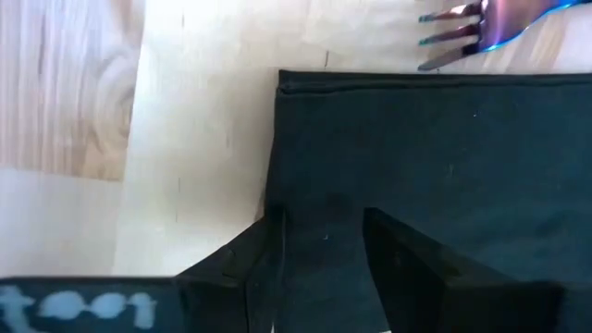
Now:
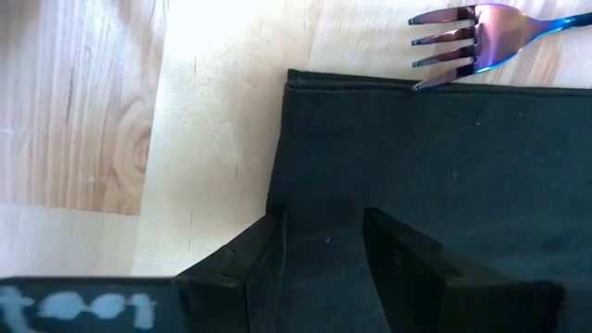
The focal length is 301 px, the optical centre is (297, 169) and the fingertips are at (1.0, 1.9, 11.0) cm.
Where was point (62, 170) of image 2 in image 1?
[36, 130]
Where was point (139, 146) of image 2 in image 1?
[121, 107]
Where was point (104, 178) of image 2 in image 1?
[84, 140]
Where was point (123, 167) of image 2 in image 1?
[104, 130]
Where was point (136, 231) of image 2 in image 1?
[120, 198]
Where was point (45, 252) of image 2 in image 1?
[21, 218]
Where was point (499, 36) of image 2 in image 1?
[507, 13]
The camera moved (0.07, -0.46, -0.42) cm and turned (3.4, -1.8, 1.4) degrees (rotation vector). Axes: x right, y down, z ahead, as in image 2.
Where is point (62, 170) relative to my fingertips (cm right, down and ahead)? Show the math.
In image 1: (36, 130)
Lens distortion: small
Corrected for the turn = (36, 130) rotated by (-3.4, 1.8, -1.4) degrees = (53, 155)
Parallax in y = 155 - 170 = -15 px
Pixels from centre = 155 - 169 = -14 px
Depth = (focal length * move down - pixels from centre * move ahead) / parallax = (301 * (-0.46) - (-14) * (-0.42)) / (-15) = (-138.46 - 5.88) / (-15) = -144.34 / (-15) = 9.6 cm
Right of the camera = (x - centre x) * depth / focal length = (62 - 297) * 9.6 / 301 = -7.5 cm
Down from the camera = (y - centre y) * depth / focal length = (170 - 169) * 9.6 / 301 = 0.0 cm
Offset = (right, down, depth) - fingertips = (-7.5, 0.0, 9.6) - (1.0, 1.9, 11.0) = (-8.5, -1.9, -1.4) cm
Between the fingers? no
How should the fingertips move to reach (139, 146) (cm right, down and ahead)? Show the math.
In image 1: (121, 107)
Lens distortion: small
Corrected for the turn = (121, 107) rotated by (-3.4, 1.8, -1.4) degrees = (134, 130)
Parallax in y = 130 - 146 = -16 px
Pixels from centre = 130 - 169 = -39 px
Depth = (focal length * move down - pixels from centre * move ahead) / parallax = (301 * (-0.46) - (-39) * (-0.42)) / (-16) = (-138.46 - 16.38) / (-16) = -154.84 / (-16) = 9.7 cm
Right of the camera = (x - centre x) * depth / focal length = (139 - 297) * 9.7 / 301 = -5.1 cm
Down from the camera = (y - centre y) * depth / focal length = (146 - 169) * 9.7 / 301 = -0.7 cm
Offset = (right, down, depth) - fingertips = (-5.1, -0.7, 9.7) - (1.0, 1.9, 11.0) = (-6.1, -2.6, -1.3) cm
Between the fingers? no
